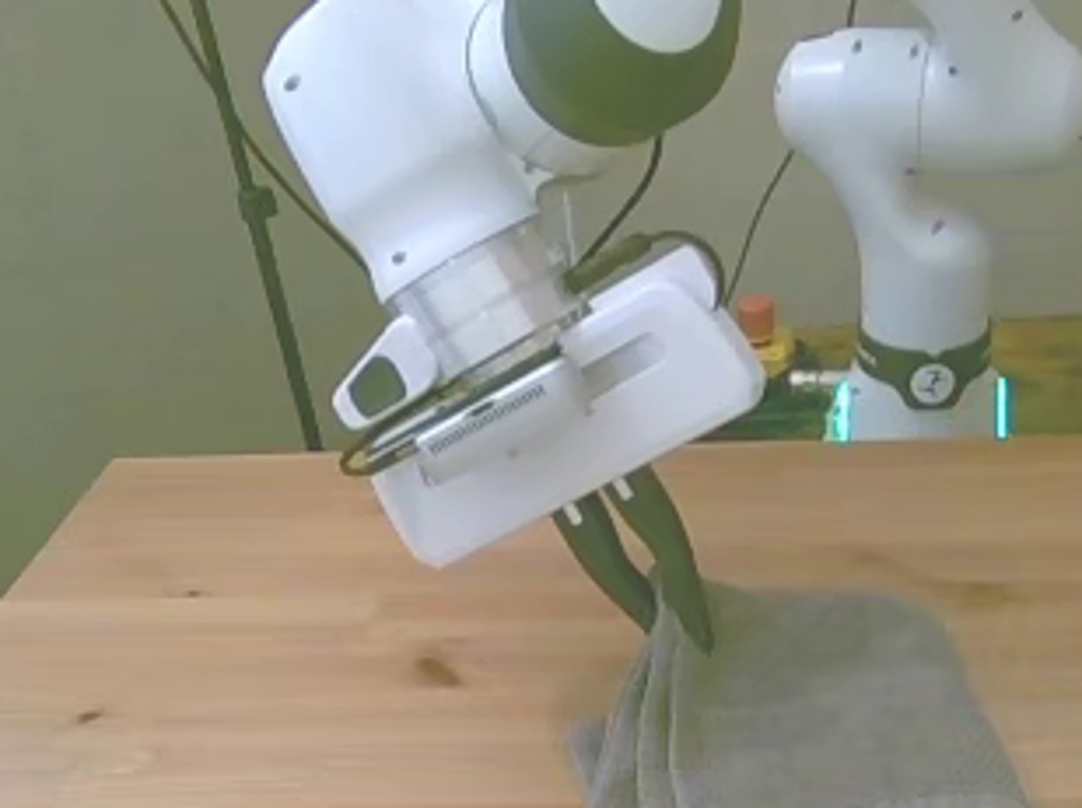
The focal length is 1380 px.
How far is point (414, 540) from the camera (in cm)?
69.3
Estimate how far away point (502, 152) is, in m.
0.65
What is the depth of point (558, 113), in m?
0.59
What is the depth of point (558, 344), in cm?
64.4
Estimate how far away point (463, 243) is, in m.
0.61
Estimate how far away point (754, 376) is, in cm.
64.3
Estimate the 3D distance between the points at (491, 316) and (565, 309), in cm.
3.6
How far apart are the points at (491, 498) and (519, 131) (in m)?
0.17
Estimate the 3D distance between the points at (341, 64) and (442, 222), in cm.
7.7
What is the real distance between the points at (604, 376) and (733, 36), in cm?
16.2
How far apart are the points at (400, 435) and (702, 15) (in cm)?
24.0
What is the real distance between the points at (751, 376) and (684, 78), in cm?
13.5
